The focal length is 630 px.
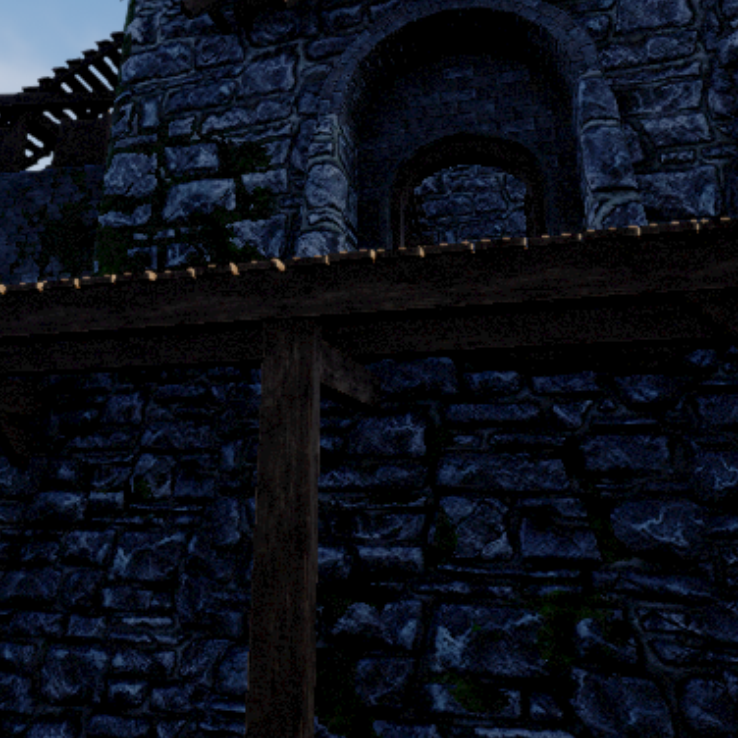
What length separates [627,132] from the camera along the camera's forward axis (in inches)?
261

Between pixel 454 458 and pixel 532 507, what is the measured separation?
2.60 ft

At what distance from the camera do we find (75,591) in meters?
6.50

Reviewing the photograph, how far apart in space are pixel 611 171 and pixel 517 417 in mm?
2755

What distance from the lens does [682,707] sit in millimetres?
5209

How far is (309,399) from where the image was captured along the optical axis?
13.2 feet

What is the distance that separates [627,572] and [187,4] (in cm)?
780

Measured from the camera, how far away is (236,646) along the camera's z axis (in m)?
6.05

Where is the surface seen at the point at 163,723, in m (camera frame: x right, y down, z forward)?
(-1.82, 3.05, 5.97)

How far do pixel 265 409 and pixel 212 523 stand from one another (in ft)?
9.56

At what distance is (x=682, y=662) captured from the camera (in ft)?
17.4

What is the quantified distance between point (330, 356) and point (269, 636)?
193 centimetres

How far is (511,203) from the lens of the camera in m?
15.1

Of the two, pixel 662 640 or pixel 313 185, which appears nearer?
pixel 662 640

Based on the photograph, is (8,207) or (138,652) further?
(8,207)

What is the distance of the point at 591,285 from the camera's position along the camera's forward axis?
144 inches

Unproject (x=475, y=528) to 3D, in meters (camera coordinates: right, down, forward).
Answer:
(0.94, 1.38, 5.87)

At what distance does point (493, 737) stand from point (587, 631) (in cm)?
109

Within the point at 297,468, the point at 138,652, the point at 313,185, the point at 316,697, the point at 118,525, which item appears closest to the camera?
the point at 297,468

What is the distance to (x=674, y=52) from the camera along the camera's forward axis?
261 inches

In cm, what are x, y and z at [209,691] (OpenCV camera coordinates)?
(-143, 280, 600)

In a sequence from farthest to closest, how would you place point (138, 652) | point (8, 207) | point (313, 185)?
point (8, 207) > point (313, 185) > point (138, 652)
